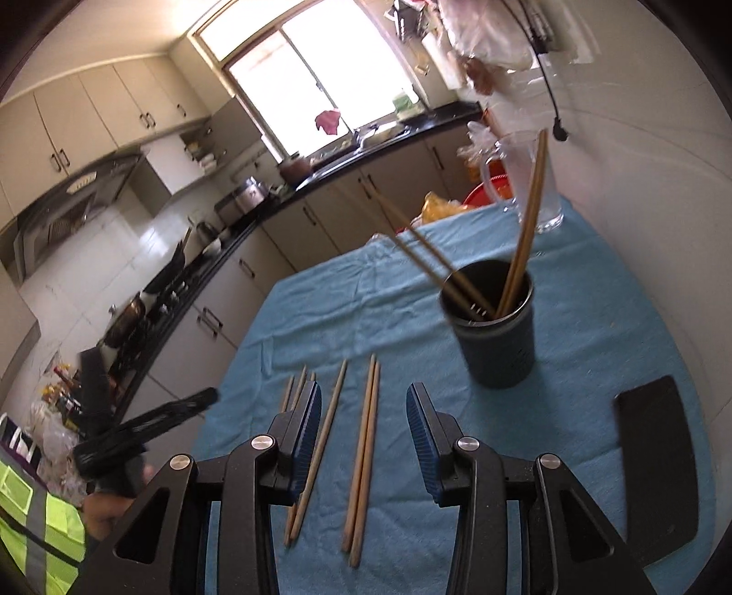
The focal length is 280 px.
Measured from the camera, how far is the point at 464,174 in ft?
3.992

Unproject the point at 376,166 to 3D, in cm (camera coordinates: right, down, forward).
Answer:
(7.9, -76.6, 128.6)

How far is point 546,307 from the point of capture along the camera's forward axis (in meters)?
0.273

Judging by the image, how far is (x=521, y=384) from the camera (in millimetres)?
233

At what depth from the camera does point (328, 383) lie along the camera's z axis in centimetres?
36.5

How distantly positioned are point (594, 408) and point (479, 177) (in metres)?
1.128

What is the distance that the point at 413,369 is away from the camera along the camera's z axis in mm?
316

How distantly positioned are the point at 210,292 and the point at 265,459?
1321mm

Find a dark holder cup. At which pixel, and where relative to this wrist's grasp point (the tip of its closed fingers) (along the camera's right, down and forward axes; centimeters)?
[497, 330], offset (9.7, -2.7, 5.8)

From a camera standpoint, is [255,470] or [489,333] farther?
[489,333]

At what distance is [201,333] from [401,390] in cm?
109.3

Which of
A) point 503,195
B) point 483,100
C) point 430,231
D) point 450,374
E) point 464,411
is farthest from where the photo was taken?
point 483,100

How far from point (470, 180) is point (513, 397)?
1.329m

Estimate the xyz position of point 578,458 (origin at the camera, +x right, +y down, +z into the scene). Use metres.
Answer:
(0.177, 0.115, 0.154)

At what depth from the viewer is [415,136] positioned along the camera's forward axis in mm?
1140

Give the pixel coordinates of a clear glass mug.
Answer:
[526, 179]

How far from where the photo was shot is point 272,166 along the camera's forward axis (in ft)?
6.020

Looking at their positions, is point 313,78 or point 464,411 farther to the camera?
point 313,78

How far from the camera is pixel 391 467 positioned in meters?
0.241
